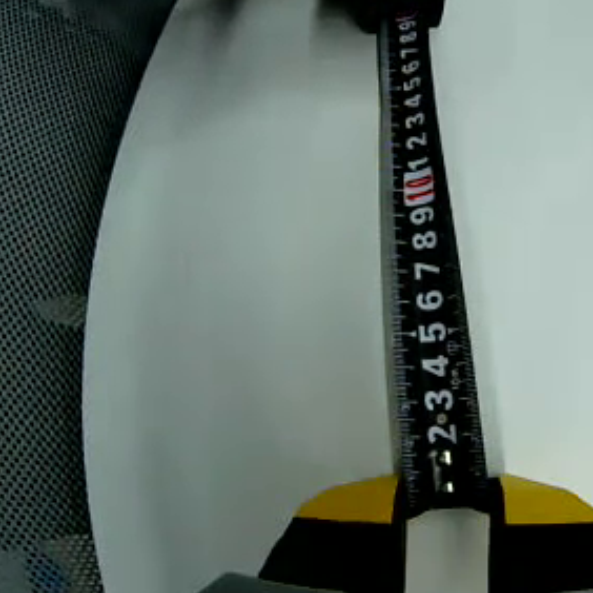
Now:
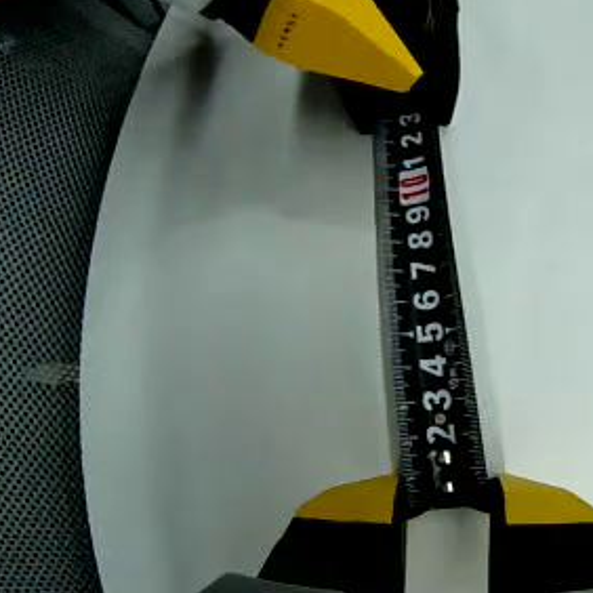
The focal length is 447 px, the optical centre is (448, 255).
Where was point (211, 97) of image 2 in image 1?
[234, 29]
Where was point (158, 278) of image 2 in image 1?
[180, 158]
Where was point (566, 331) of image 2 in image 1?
[538, 182]
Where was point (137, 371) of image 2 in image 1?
[151, 236]
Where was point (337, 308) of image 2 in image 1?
[339, 166]
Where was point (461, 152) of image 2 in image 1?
[449, 54]
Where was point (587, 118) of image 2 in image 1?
[556, 33]
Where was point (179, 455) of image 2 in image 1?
[180, 305]
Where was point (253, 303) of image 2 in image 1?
[265, 168]
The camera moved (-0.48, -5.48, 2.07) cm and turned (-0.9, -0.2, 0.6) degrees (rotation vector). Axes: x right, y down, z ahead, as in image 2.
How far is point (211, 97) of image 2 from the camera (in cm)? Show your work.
Match in image 1: (234, 29)
Lens distortion: too large to triangulate
Depth ≈ 18.2 cm
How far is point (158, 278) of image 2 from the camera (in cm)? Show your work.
Match in image 1: (180, 158)
Lens distortion: too large to triangulate
Depth ≈ 15.3 cm
